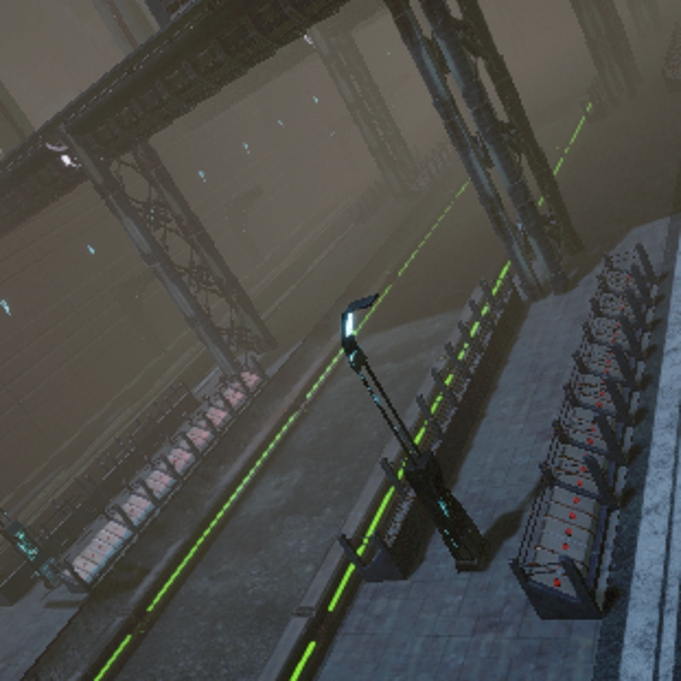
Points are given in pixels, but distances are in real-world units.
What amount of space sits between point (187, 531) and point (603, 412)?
13.0 metres

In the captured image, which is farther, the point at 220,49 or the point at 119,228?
the point at 119,228

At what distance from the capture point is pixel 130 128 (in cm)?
2427

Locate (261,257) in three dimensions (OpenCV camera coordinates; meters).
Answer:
(-5.70, -5.92, 50.77)

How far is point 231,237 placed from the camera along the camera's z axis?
49801 mm

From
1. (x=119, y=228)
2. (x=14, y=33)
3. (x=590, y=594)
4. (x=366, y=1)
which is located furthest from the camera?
(x=14, y=33)

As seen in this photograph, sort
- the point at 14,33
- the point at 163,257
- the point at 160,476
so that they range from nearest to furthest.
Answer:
1. the point at 160,476
2. the point at 163,257
3. the point at 14,33

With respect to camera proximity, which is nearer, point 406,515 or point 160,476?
point 406,515

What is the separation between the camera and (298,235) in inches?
2079

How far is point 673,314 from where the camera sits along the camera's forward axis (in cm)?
1699

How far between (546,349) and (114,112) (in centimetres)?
1648

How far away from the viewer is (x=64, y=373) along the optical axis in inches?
1465

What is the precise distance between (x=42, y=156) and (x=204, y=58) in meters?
8.61

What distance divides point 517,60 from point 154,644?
70.7 metres

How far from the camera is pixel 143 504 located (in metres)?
22.7

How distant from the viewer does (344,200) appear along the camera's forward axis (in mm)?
55536

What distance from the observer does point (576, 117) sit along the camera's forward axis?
40.8 metres

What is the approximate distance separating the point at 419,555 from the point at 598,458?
158 inches

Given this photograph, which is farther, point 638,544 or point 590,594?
point 638,544

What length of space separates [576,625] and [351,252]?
1192 inches

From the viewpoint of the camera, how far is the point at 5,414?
3422 cm

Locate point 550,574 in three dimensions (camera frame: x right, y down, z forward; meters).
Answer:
(3.36, 3.77, 11.11)

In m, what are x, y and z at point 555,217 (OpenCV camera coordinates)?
(6.52, -3.69, 21.47)
